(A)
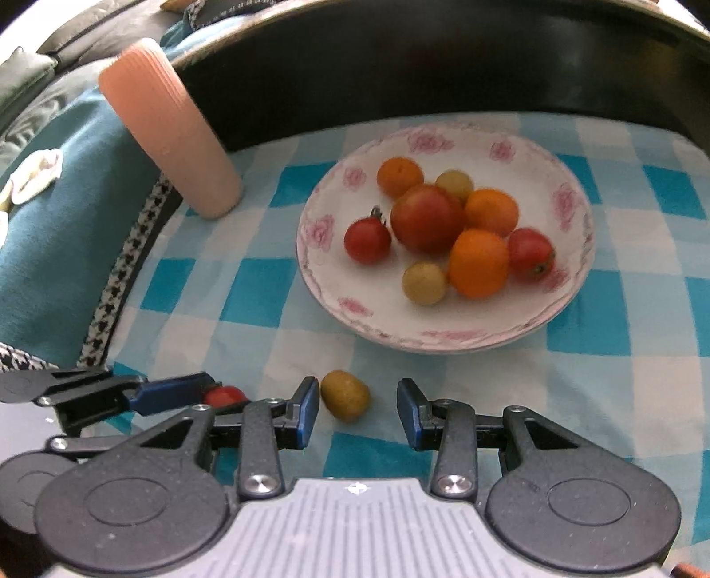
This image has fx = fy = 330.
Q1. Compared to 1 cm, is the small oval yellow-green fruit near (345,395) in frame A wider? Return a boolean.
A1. True

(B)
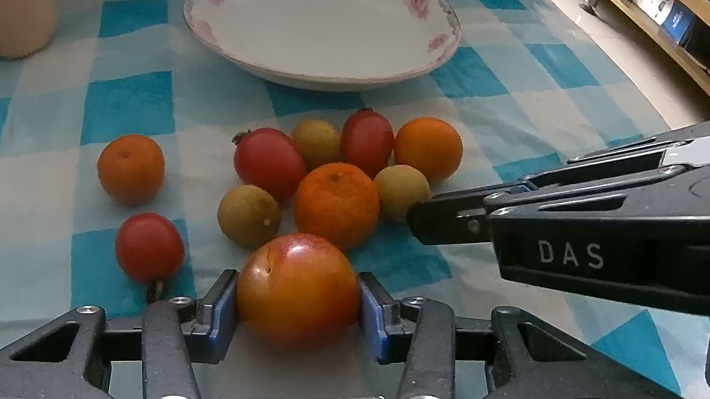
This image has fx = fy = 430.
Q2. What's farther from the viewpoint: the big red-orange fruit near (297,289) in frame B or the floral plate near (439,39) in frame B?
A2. floral plate

